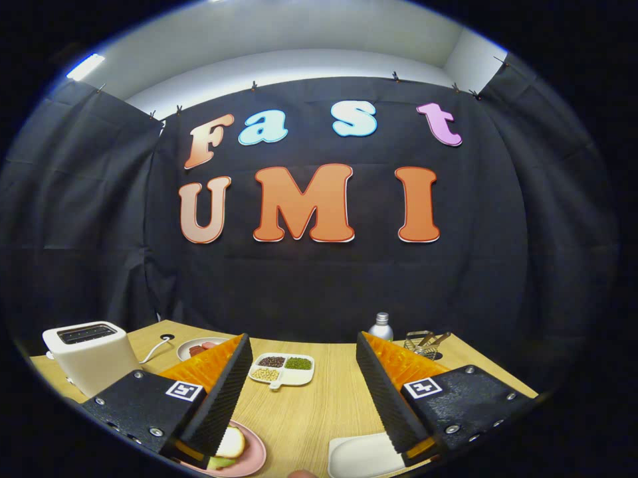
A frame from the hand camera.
### Is a divided dish visible?
Yes.

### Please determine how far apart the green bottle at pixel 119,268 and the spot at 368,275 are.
I don't see any green bottle in this image.

### the spot at 452,291 further from lens than the spot at 278,98
No.

